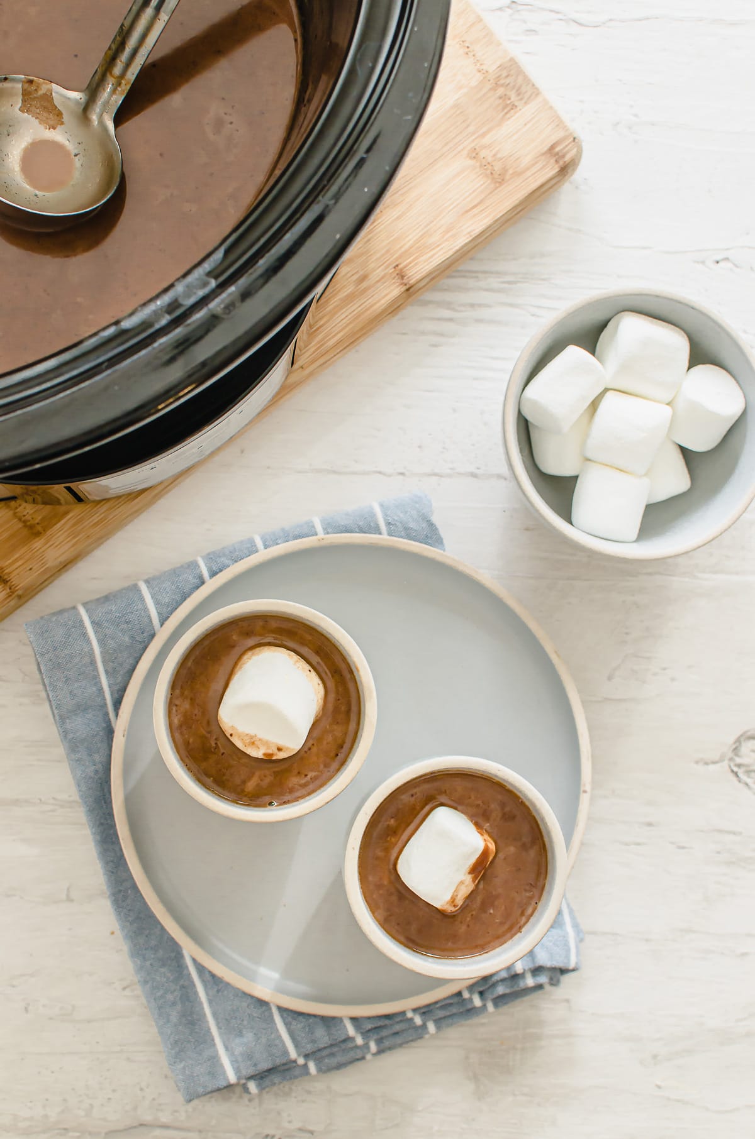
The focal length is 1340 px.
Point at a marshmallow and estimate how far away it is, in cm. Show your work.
Location: (445, 859)
Opposite edges: (426, 901), (464, 814)
Span in the image = sqrt((464 - 426)**2 + (901 - 814)**2) = 95 px
True span ~ 3.9 cm
Distance = focal length * true span / span in the image = 1340 * 3.9 / 95 = 55.0 cm
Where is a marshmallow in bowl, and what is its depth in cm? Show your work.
Location: (270, 703)
Opposite edges: (255, 757), (285, 649)
Span in the image = sqrt((285 - 255)**2 + (757 - 649)**2) = 112 px
True span ~ 4.5 cm
Distance = focal length * true span / span in the image = 1340 * 4.5 / 112 = 53.8 cm
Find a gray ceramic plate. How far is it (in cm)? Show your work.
Location: (419, 715)
Opposite edges: (190, 951), (495, 586)
Span in the image = sqrt((495 - 190)**2 + (951 - 586)**2) = 476 px
True span ~ 20.9 cm
Distance = focal length * true span / span in the image = 1340 * 20.9 / 476 = 58.8 cm
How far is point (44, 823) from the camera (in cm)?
61.6
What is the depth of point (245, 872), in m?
0.58
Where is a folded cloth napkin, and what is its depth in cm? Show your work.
Location: (163, 968)
Opposite edges: (127, 590), (323, 1068)
Span in the image = sqrt((323 - 127)**2 + (1068 - 590)**2) = 517 px
True span ~ 22.7 cm
Distance = focal length * true span / span in the image = 1340 * 22.7 / 517 = 58.8 cm
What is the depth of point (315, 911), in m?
0.58
